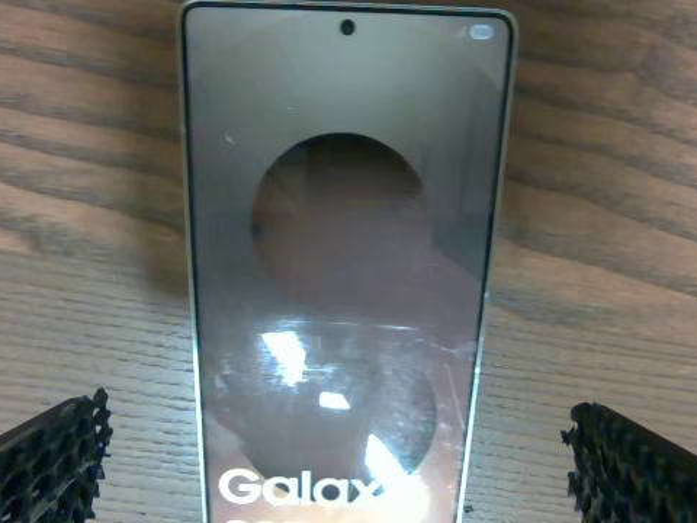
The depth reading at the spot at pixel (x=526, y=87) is 120 mm.
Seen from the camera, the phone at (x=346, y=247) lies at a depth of 120 mm.
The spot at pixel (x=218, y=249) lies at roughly 118 mm from the camera.
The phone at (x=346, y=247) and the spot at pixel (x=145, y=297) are 58 mm apart.
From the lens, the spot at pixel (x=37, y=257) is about 127 mm away.
